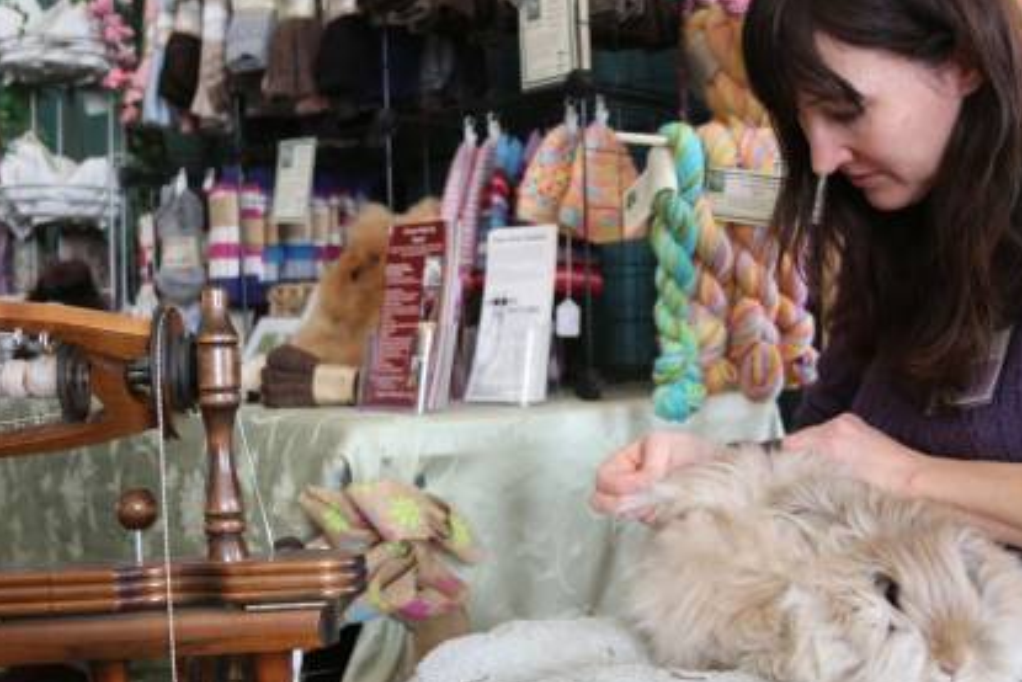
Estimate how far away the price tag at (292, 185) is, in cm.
286.5
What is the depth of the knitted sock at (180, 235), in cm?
324.4
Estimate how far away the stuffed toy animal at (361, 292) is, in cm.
238.7
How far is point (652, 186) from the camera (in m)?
2.123
